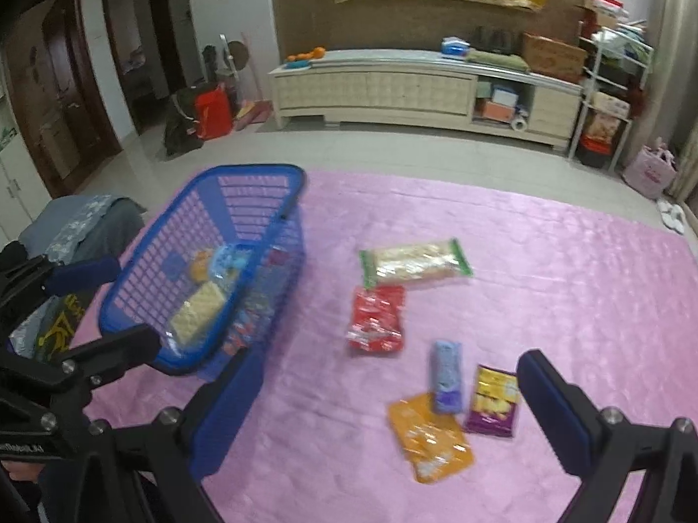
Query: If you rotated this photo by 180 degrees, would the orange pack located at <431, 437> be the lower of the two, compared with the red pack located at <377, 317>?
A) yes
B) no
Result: B)
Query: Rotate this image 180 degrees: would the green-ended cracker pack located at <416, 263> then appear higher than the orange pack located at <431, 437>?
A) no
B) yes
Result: A)
